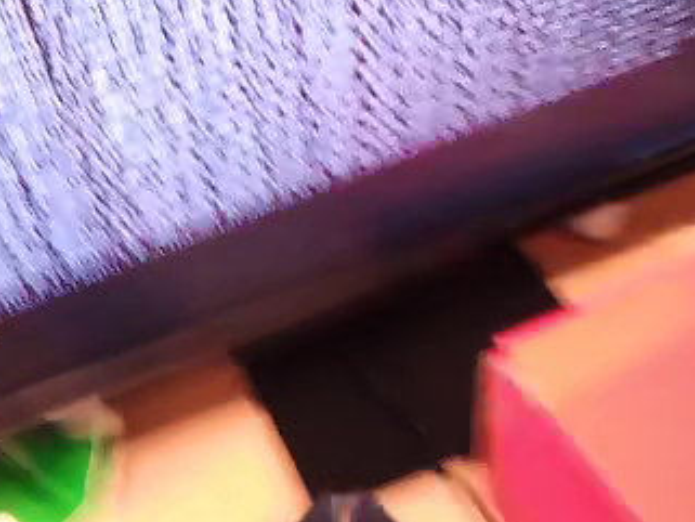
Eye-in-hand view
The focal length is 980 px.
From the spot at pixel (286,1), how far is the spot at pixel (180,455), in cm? 27.3 cm
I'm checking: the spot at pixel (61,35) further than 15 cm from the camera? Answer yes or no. yes
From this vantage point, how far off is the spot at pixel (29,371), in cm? 39.0 cm
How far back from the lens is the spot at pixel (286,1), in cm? 34.4 cm
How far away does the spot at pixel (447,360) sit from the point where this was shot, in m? 0.544 m
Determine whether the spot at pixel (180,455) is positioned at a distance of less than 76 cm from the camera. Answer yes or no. yes
